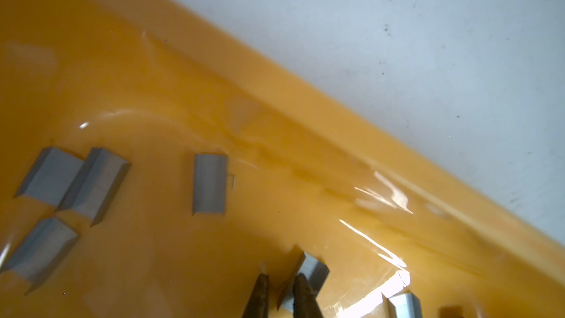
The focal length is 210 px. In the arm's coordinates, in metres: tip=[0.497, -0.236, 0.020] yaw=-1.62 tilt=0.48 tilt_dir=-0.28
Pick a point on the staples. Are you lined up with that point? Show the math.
Staples: at (314, 271)
Where the gripper would land: (278, 282)
Error right in the image ~ 0.017 m
Error up in the image ~ 0.004 m
Image right, in the arm's axes = (cos(yaw), sin(yaw)) = (cos(-1.62), sin(-1.62)) = (-0.049, -0.999)
Image up, in the arm's axes = (-sin(yaw), cos(yaw)) = (0.999, -0.049)
Move = error right * image right + error up * image up = 0.017 * (-0.049, -0.999) + 0.004 * (0.999, -0.049) = (0.003, -0.017) m
New position = tip + move = (0.497, -0.236) + (0.003, -0.017) = (0.500, -0.253) m
Distance to move = sqrt(0.003**2 + (-0.017)**2) = 0.017 m
Lined up (within 0.02 m)? 0.017 < 0.02, so yes
